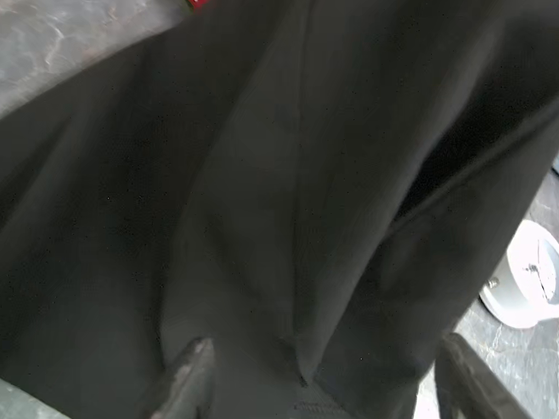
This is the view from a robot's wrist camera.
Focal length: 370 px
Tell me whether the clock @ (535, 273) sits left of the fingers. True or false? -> False.
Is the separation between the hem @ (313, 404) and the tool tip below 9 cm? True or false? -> False.
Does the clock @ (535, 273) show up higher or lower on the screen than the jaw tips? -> Higher.
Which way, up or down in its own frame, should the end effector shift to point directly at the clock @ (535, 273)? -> down
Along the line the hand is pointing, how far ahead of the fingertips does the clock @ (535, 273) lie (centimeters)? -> 19.4
